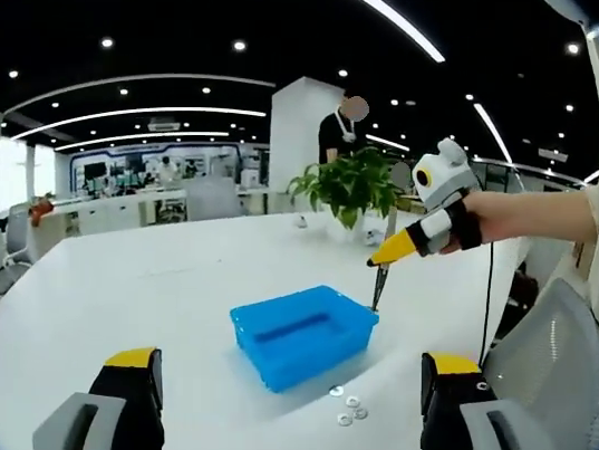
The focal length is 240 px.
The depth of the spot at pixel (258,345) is 0.29 m.
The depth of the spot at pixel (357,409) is 0.19 m.
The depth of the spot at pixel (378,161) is 0.75 m.
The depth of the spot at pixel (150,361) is 0.07 m.
